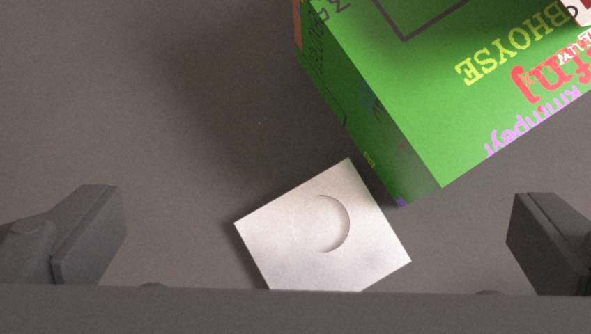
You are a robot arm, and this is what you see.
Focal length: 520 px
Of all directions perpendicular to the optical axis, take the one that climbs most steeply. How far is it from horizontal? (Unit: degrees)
9

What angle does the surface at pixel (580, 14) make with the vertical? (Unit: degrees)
49

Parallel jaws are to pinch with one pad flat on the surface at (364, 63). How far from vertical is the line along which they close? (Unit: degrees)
0

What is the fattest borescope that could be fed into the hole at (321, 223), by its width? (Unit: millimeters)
30

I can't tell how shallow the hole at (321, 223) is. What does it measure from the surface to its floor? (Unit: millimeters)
5

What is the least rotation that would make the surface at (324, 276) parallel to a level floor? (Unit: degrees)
0

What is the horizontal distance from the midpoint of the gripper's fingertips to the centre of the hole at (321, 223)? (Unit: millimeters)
7

